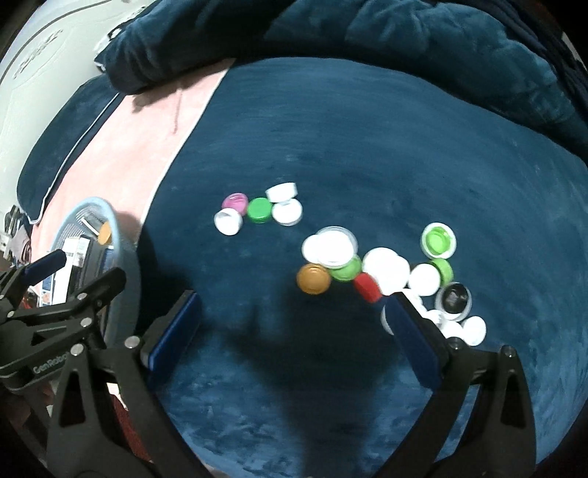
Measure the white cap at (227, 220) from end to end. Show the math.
Physical size ≈ 3.1 cm
Edge pixels: (219, 211), (238, 231)
Size in pixels = √((238 − 219)² + (231 − 211)²) = 28 px
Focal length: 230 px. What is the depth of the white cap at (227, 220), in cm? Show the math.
Depth = focal length × physical size ÷ size in pixels = 230 × 3.1 ÷ 28 = 25.5 cm
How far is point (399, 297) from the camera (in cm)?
9.8
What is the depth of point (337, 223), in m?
0.229
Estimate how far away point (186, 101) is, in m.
0.374
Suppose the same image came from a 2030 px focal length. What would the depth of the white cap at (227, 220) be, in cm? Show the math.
Depth = focal length × physical size ÷ size in pixels = 2030 × 3.1 ÷ 28 = 224.8 cm
